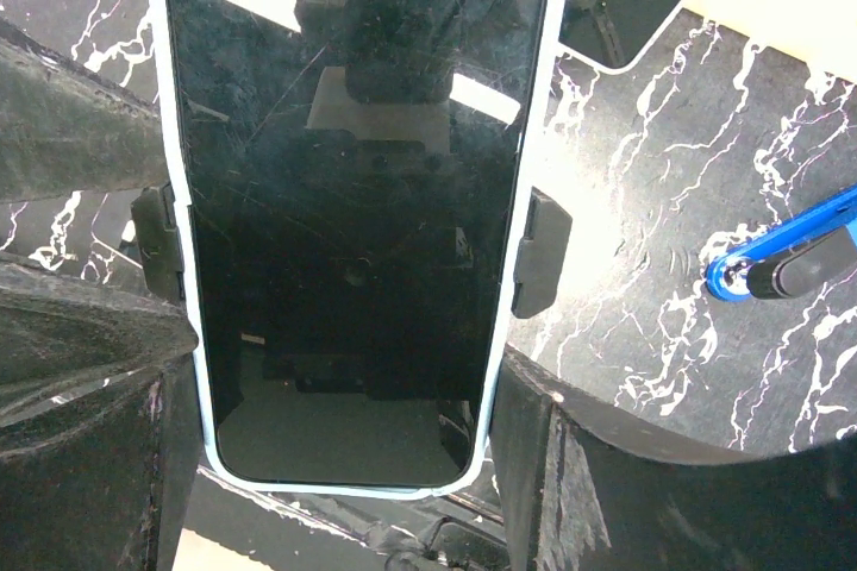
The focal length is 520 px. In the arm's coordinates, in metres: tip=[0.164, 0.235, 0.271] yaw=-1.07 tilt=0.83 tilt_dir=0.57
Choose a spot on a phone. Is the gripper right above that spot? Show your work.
Phone: at (348, 113)
Where the gripper would land: (348, 351)
Gap right in the image ≈ 0.006 m
Gap up in the image ≈ 0.054 m
Image right, in the arm's axes = (cos(yaw), sin(yaw)) = (cos(-1.07), sin(-1.07)) = (0.480, -0.877)
Image up, in the arm's axes = (-sin(yaw), cos(yaw)) = (0.877, 0.480)
Move = gap right · image right + gap up · image up = 0.006 · (0.480, -0.877) + 0.054 · (0.877, 0.480) = (0.050, 0.021) m
New position = tip + move = (0.164, 0.235) + (0.050, 0.021) = (0.214, 0.256) m
Distance to move = √(0.050² + 0.021²) = 0.054 m
Lined up (within 0.02 m)? 0.054 ≥ 0.02, so no
